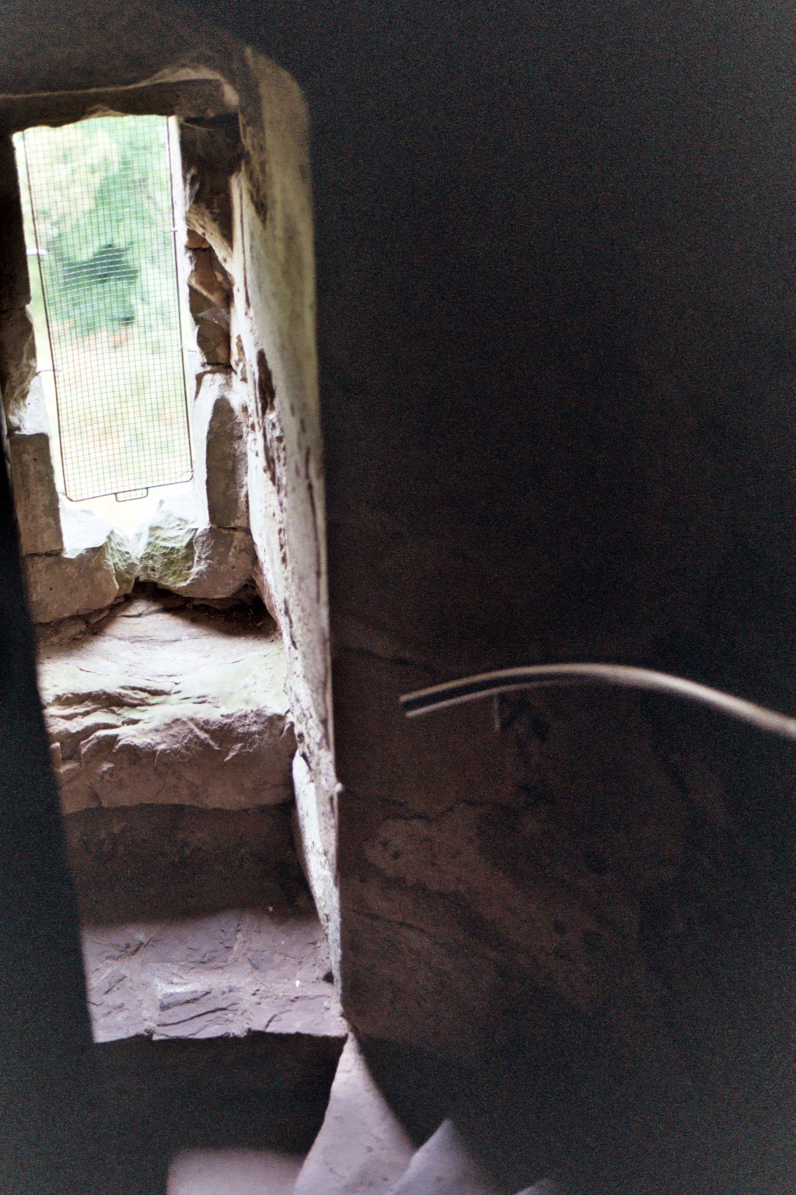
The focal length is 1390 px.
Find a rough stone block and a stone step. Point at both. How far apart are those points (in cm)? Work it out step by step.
Rough stone block: pixel (169, 718), depth ≈ 248.8 cm
Stone step: pixel (213, 976), depth ≈ 242.4 cm
Offset across the image ≈ 45.3 cm
Depth offset = 248.8 − 242.4 = 6.4 cm
Straight-line distance = √(offset across the image² + depth offset²) = √(45.3² + 6.4²) = 45.7 cm
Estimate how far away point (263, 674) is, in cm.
258.2
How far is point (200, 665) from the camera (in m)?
2.623
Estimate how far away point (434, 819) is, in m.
2.073
